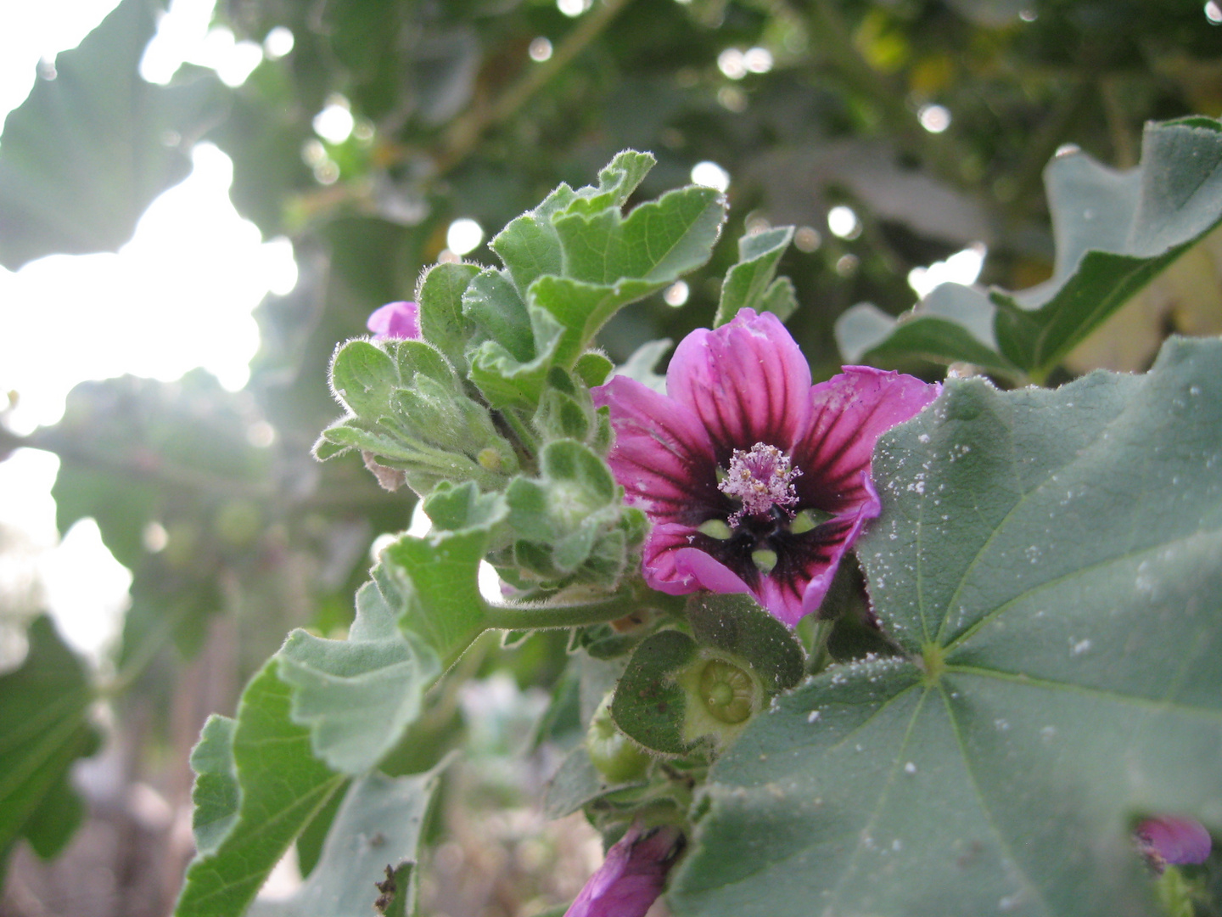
the purple flower located at (x=753, y=464) distance to camera: 5.6 in.
dist the dark purple flower center located at (x=764, y=517) to the magenta petal located at (x=743, y=380): 0.6 in.
the dark veined petal located at (x=850, y=432) distance from viewpoint: 5.5 in.
distance camera to the magenta petal located at (x=743, y=380): 5.5 in.
